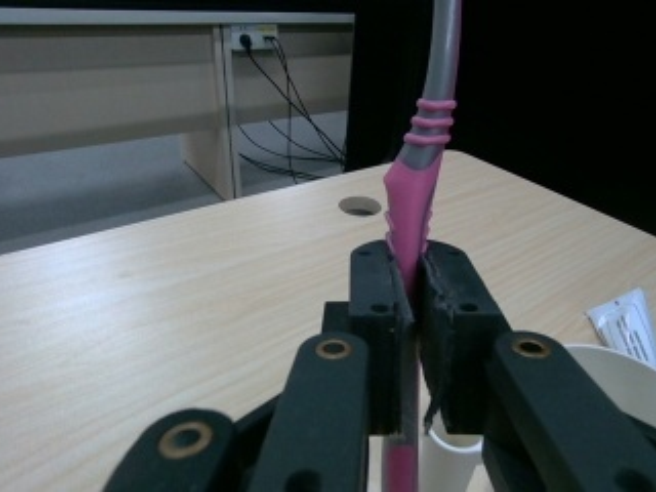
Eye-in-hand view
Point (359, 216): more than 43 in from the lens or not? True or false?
False.
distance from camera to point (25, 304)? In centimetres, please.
35.2
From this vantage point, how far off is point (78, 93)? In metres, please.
1.322
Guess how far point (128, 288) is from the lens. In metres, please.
0.373
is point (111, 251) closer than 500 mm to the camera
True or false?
True.
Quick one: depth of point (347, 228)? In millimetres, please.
468
